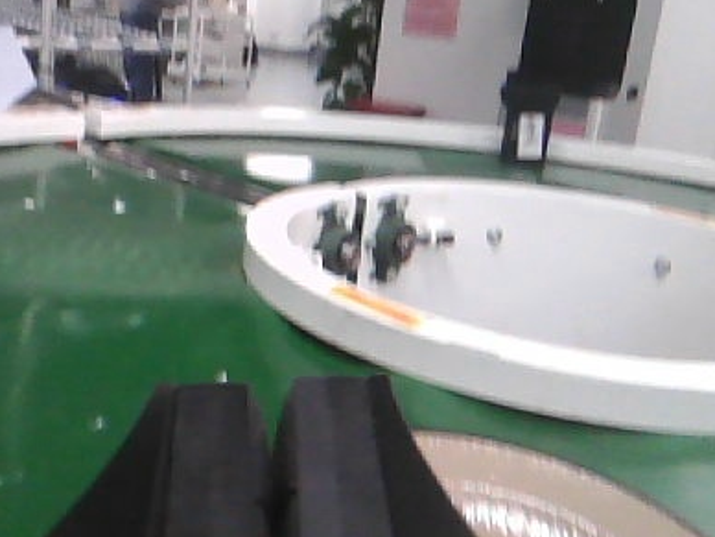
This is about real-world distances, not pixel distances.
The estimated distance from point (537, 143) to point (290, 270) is 93.3 cm.
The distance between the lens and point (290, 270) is 72.0 cm.
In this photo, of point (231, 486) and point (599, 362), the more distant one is point (599, 362).
